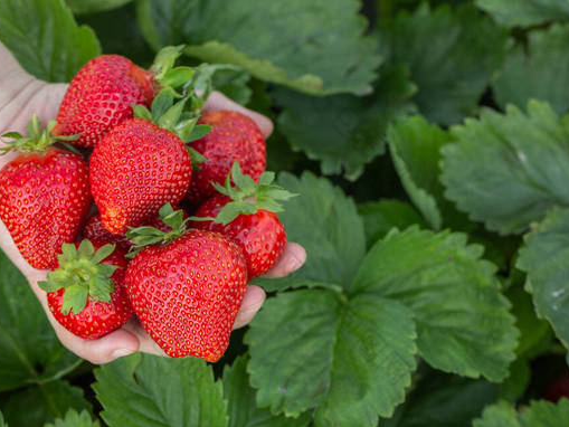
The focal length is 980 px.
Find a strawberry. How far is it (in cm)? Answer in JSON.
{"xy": [187, 287], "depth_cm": 38.9}
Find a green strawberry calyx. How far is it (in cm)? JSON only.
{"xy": [249, 195], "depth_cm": 40.4}
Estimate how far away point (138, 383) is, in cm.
45.1
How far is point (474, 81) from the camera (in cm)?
59.3
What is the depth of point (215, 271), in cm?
38.9
